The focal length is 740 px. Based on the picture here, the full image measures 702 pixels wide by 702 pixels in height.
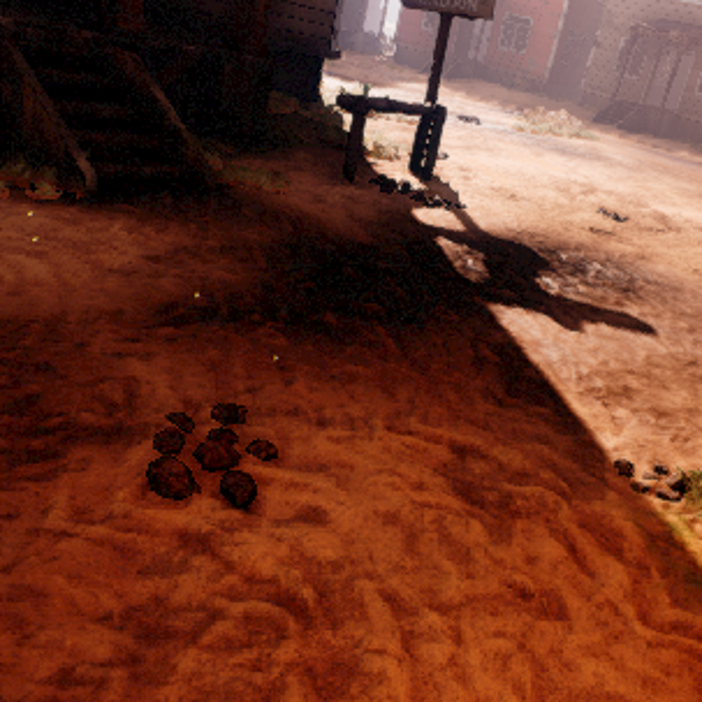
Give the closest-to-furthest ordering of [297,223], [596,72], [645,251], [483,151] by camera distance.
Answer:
[297,223] < [645,251] < [483,151] < [596,72]

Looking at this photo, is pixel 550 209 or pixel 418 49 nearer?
pixel 550 209

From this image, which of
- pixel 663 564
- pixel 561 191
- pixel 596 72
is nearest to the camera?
pixel 663 564

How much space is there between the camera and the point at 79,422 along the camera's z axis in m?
3.05

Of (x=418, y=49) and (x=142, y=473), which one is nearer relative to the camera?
(x=142, y=473)

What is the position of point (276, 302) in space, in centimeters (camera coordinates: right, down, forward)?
(-43, -30, 465)

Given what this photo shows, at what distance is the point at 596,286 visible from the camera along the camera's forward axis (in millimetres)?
6506

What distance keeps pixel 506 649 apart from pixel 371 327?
254 centimetres

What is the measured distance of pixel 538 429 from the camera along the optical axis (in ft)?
12.1

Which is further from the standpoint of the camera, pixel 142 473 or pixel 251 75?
pixel 251 75

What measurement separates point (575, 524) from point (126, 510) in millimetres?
1722

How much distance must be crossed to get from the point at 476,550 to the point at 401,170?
7.83 metres

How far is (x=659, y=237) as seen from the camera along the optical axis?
915cm

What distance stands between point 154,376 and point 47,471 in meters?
0.84

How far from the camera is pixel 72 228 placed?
516cm

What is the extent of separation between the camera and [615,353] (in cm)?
495

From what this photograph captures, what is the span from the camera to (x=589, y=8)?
1376 inches

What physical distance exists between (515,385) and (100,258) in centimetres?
263

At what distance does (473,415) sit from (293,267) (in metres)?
2.12

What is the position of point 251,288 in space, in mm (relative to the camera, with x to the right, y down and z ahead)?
(-608, -393, 4818)

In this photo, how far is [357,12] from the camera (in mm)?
42276

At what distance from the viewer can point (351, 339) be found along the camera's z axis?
14.3 feet

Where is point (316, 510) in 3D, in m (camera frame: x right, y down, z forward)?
(-0.12, 0.60, 2.79)
